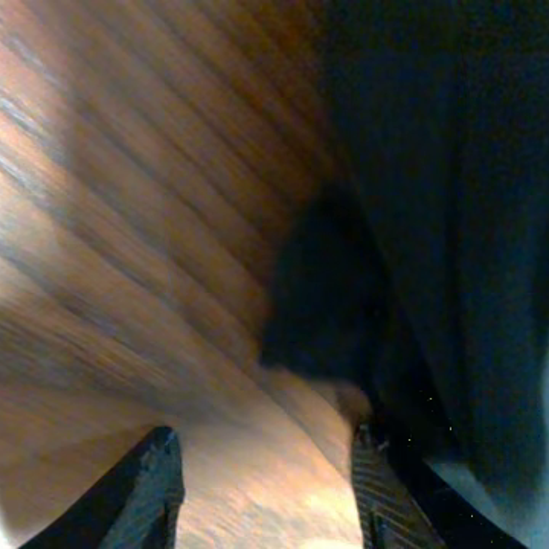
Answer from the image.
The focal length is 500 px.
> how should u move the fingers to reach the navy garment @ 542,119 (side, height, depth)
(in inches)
right 1.9, up 2.3, forward 0.7
